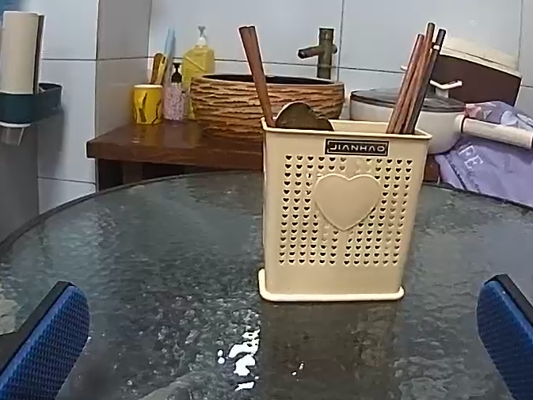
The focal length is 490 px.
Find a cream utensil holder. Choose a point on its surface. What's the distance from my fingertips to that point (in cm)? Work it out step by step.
Where the fingertips would meet: at (284, 269), depth ≈ 13.1 cm
Cream utensil holder: at (336, 219), depth ≈ 40.5 cm
Ahead = object depth - fingertip depth = 40.5 - 13.1 = 27.4 cm
Right of the fingertips ≈ 4.3 cm
Down from the fingertips ≈ 3.0 cm
Total distance = sqrt(ahead^2 + right^2 + down^2) = sqrt(27.4^2 + 4.3^2 + 3.0^2) = 27.9 cm
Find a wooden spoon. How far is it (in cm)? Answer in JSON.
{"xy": [256, 78], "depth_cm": 43.3}
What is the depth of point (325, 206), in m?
0.40
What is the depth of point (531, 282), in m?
0.46
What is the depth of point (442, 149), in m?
1.07
